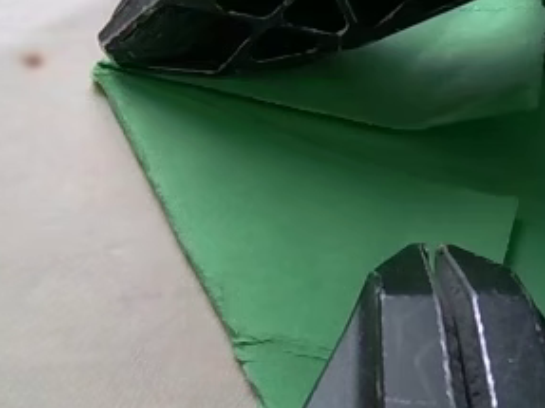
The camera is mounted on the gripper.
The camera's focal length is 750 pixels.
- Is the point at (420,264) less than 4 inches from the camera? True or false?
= true
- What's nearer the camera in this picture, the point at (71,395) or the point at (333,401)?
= point at (333,401)
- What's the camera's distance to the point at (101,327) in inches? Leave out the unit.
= 4.1
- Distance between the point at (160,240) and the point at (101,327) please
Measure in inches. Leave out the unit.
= 0.6
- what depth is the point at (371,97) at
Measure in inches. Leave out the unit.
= 4.9
